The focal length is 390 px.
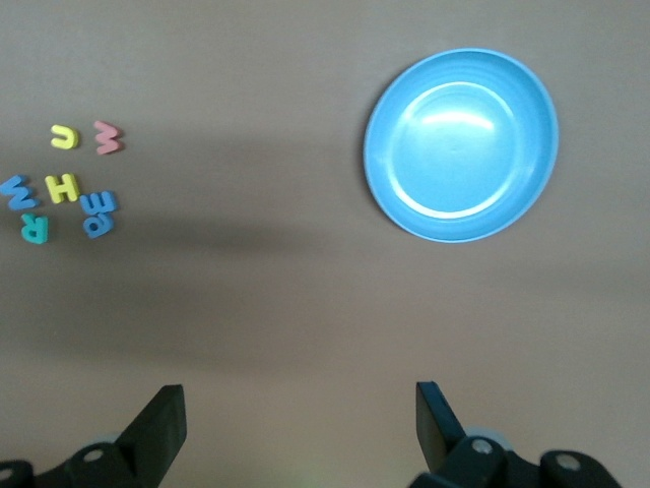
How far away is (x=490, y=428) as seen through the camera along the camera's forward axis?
54.1cm

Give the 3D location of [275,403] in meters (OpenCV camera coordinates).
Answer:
(-0.071, 0.217, 0.540)

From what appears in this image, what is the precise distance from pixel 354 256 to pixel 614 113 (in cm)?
31.8

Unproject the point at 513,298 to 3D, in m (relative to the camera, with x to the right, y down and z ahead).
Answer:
(0.229, 0.065, 0.480)

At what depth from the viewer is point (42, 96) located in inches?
16.79

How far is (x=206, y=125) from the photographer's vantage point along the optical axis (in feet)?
1.412

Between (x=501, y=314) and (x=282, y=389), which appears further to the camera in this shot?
(x=282, y=389)

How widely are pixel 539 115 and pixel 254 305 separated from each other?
38.7 centimetres

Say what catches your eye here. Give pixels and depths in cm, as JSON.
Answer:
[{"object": "blue plate", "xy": [461, 144], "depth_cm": 42.4}]

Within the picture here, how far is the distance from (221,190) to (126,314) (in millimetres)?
213

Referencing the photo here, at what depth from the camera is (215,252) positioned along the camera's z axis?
0.476 meters

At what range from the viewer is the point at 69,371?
1.759 feet

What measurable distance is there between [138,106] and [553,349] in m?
0.577

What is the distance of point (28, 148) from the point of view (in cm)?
44.5

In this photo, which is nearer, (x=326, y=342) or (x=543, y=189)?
(x=543, y=189)

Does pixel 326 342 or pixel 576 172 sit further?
pixel 326 342

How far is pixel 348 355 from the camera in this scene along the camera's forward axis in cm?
51.3

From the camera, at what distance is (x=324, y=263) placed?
18.74 inches
